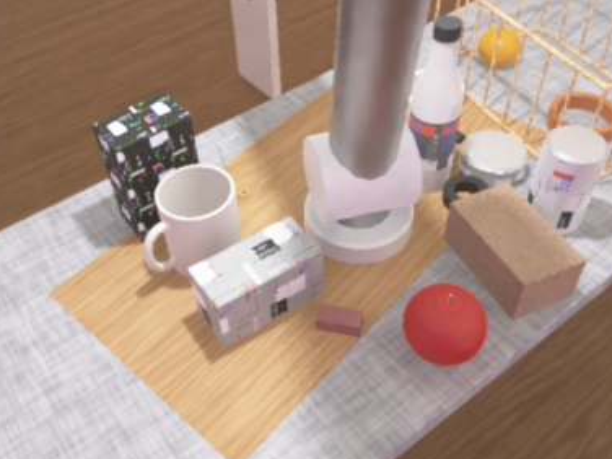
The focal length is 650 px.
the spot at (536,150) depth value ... 36.0 inches.
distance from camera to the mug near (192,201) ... 31.1 inches.
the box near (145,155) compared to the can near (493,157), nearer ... The box.
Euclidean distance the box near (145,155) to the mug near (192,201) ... 3.5 inches.
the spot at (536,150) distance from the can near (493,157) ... 3.8 inches.
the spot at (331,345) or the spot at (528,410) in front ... The spot at (331,345).
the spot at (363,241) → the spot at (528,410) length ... 43.9 inches.
